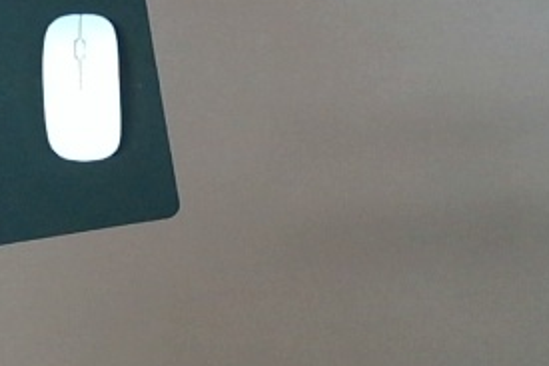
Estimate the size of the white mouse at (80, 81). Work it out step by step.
True span ~ 11.2 cm
Edge pixels: (78, 14), (84, 160)
Span in pixels = sqrt((84 - 78)**2 + (160 - 14)**2) = 146 px
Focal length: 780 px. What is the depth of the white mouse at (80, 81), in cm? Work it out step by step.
Distance = focal length * true span / span in pixels = 780 * 11.2 / 146 = 59.8 cm
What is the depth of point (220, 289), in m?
0.628
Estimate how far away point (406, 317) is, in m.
0.633
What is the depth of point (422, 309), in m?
0.633
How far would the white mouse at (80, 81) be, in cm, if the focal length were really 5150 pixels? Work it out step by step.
Distance = focal length * true span / span in pixels = 5150 * 11.2 / 146 = 395.1 cm
